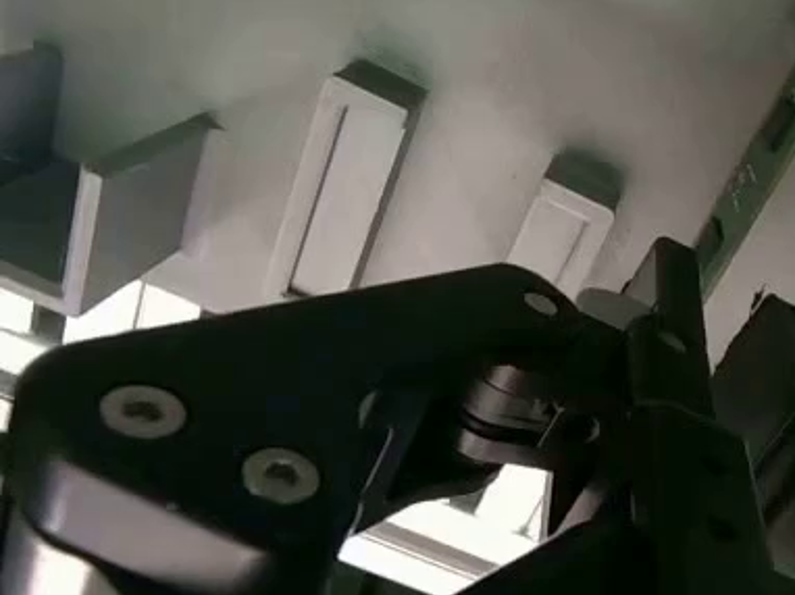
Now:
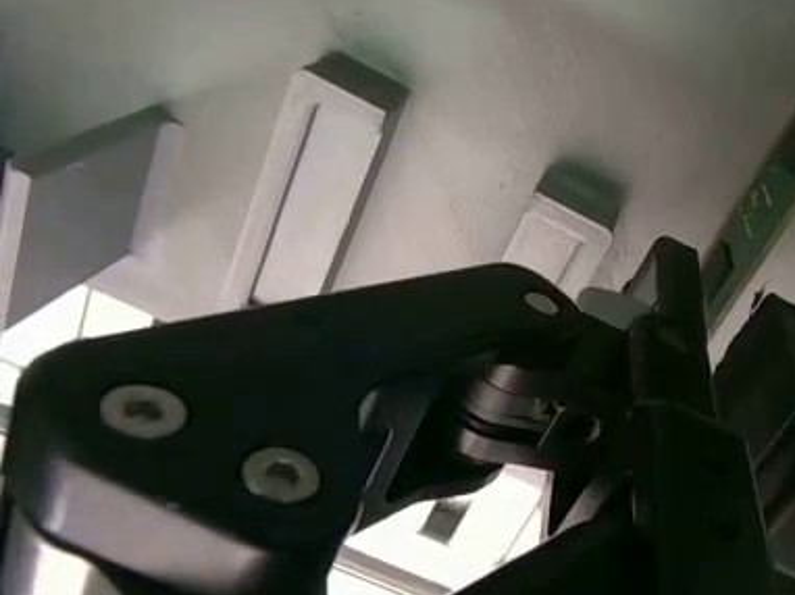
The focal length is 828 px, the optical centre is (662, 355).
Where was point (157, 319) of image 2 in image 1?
[204, 310]
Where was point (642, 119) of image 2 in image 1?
[637, 110]
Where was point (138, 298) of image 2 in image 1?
[188, 291]
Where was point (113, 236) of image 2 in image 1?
[165, 233]
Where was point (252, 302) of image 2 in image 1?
[291, 294]
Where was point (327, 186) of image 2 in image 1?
[356, 180]
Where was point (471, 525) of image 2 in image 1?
[493, 503]
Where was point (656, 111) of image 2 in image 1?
[650, 102]
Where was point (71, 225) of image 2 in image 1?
[133, 222]
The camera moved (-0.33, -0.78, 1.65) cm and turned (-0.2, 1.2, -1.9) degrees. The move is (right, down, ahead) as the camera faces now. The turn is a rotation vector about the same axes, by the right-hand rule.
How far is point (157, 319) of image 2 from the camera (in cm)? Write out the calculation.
In image 1: (204, 310)
Lens distortion: small
Corrected for the turn = (204, 310) rotated by (0.2, -1.2, 1.9) degrees = (183, 291)
Shift in y = 291 - 319 = -28 px
Pixels from centre = 291 - 355 = -64 px
Depth = (focal length * move down - pixels from centre * move ahead) / shift = (828 * (-0.78) - (-64) * 1.65) / (-28) = (-645.84 - (-105.6)) / (-28) = -540.24 / (-28) = 19.3 cm
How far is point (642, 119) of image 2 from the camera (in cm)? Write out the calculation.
In image 1: (637, 110)
Lens distortion: small
Corrected for the turn = (637, 110) rotated by (0.2, -1.2, 1.9) degrees = (628, 106)
Shift in x = 628 - 642 = -14 px
Pixels from centre = 628 - 662 = -34 px
Depth = (focal length * move right - pixels from centre * move ahead) / shift = (828 * (-0.33) - (-34) * 1.65) / (-14) = (-273.24 - (-56.1)) / (-14) = -217.14 / (-14) = 15.5 cm
